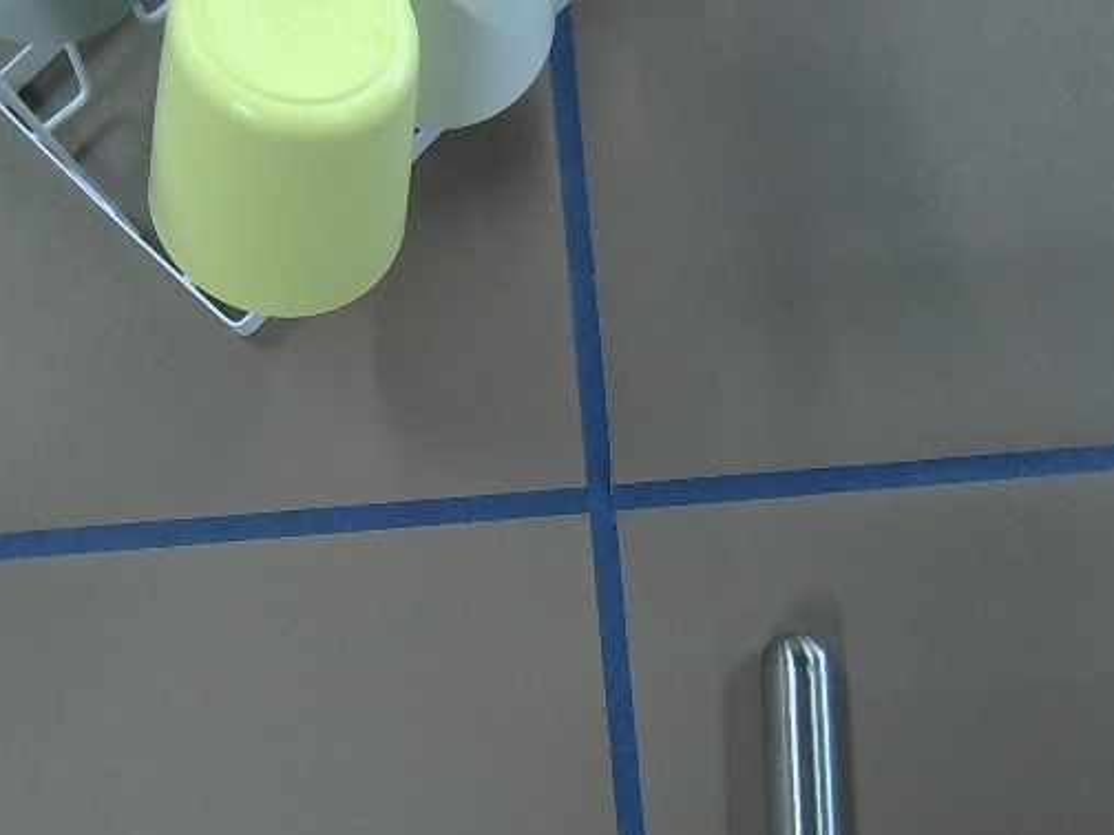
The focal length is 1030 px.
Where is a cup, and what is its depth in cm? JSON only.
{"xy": [286, 98], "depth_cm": 23.0}
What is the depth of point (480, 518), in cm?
38.3
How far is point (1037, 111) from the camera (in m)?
0.393
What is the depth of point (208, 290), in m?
0.296
